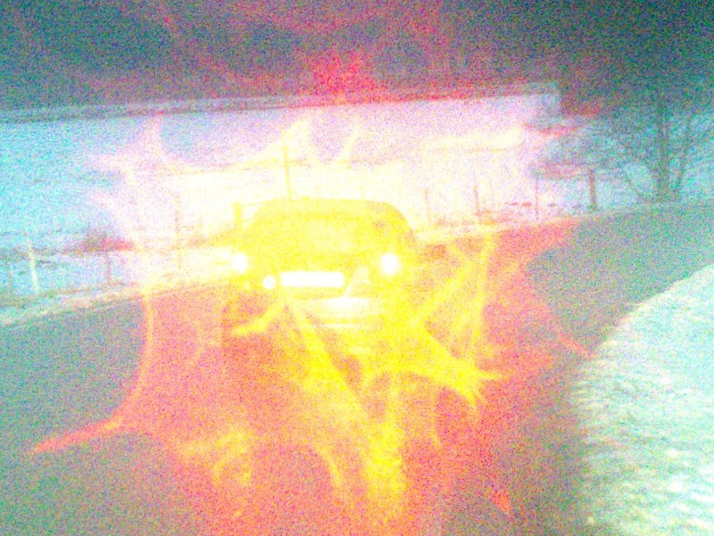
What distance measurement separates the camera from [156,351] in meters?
22.7

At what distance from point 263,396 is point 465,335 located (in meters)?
1.75

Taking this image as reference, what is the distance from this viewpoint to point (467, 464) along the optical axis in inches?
661

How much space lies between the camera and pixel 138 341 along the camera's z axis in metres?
22.8

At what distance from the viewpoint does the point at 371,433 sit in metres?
22.7

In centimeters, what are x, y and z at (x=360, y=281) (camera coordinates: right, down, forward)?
(2, 11, 2260)

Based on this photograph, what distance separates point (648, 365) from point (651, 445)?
22.2 feet

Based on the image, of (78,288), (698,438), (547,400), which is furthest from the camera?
(78,288)

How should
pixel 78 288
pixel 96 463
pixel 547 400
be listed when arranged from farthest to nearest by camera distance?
pixel 78 288, pixel 547 400, pixel 96 463

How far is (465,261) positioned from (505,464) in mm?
6080

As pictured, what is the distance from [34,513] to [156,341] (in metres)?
9.24

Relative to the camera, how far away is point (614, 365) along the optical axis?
25152 mm

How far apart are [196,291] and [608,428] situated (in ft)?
16.0

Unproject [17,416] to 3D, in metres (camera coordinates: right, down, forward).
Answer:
(-2.34, 1.01, 18.86)

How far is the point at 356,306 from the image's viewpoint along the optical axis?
22.7 meters

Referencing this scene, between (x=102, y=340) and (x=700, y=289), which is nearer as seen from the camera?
(x=102, y=340)

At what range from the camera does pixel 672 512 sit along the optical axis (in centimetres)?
1405

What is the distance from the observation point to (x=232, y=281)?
2279 cm

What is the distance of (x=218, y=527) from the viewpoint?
12802 millimetres

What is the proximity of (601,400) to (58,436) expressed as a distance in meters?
5.86

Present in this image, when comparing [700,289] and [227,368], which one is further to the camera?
[700,289]

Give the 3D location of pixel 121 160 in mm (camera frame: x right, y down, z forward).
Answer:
(-1949, -888, 22700)

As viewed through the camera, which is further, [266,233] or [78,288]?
[78,288]
